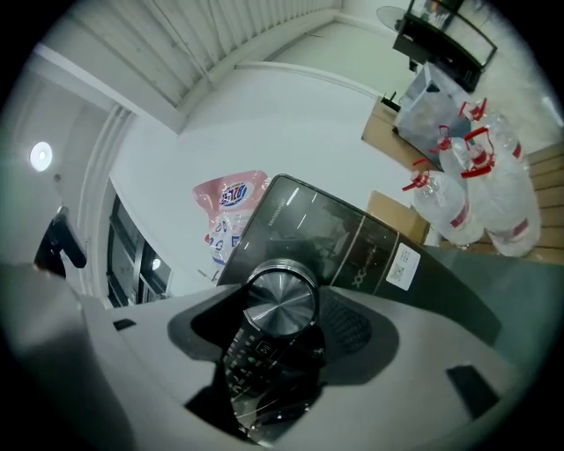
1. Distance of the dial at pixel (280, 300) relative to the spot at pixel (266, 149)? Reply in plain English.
That's roughly 103.0 cm.
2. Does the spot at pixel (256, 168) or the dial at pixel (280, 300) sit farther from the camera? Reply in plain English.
the spot at pixel (256, 168)
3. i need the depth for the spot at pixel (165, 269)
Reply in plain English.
Maybe 100.6 cm.
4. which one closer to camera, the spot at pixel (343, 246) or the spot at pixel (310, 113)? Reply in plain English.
The spot at pixel (343, 246).
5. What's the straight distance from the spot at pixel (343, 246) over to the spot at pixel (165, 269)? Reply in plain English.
Close to 156.0 cm.
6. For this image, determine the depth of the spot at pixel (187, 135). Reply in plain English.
I'd say 104.6 cm.
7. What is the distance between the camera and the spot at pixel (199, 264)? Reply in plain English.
94.4 cm or so.
